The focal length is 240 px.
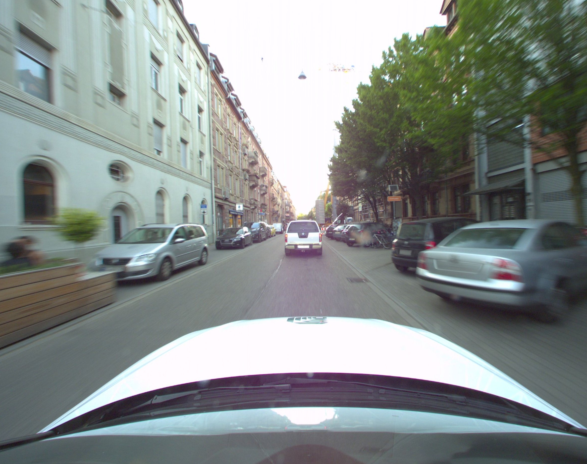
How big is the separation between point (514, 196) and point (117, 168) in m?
23.2

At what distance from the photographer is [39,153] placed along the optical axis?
768 centimetres

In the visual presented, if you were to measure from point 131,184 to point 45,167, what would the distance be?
3511 mm

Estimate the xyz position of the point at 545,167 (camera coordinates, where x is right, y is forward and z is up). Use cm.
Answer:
(1254, 1153, 320)

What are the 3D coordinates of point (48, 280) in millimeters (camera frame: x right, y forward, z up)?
(-3692, 3853, -715)

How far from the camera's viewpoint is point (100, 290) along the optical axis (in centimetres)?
481

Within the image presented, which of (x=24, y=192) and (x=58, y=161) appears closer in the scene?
(x=24, y=192)

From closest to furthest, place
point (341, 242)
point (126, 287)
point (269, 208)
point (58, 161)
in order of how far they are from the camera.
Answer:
point (126, 287) < point (58, 161) < point (341, 242) < point (269, 208)

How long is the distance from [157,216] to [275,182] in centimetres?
5976

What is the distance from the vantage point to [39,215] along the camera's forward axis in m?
9.67

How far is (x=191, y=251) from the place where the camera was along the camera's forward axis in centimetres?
870

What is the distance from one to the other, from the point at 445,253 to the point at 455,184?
18404 millimetres

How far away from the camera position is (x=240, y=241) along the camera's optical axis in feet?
52.1

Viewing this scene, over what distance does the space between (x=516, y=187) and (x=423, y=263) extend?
13.2m

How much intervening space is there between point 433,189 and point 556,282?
20720mm

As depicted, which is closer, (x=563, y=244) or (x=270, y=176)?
(x=563, y=244)

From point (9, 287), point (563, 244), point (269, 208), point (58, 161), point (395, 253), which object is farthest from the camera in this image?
point (269, 208)

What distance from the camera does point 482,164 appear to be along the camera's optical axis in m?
15.6

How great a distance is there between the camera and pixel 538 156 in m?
11.8

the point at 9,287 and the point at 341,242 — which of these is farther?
the point at 341,242

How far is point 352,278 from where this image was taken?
22.9 ft

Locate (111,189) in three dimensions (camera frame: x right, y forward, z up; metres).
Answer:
(-7.57, 10.44, 1.75)

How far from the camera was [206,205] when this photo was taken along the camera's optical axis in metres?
18.3
